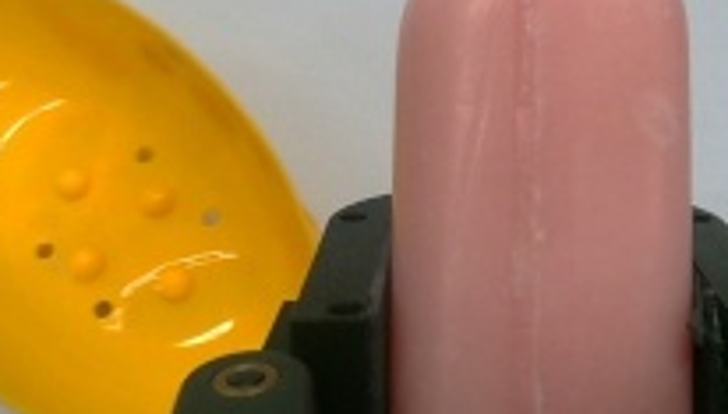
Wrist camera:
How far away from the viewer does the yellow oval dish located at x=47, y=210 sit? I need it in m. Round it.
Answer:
Roughly 0.19m
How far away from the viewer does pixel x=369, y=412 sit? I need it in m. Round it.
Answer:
Roughly 0.08m
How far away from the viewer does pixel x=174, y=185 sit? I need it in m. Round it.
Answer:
Roughly 0.19m
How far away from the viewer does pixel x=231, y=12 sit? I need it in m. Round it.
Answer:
Roughly 0.24m
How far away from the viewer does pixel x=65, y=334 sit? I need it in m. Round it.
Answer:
Roughly 0.18m
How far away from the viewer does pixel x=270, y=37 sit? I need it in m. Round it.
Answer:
Roughly 0.23m
